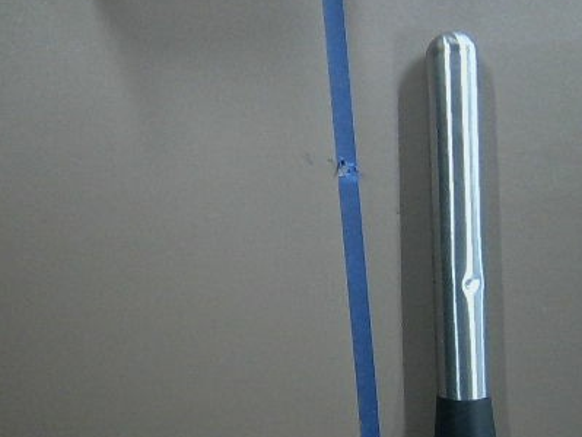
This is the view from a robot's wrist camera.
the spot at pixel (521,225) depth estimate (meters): 0.342
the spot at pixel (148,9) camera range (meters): 0.333
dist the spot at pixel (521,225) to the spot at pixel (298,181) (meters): 0.113
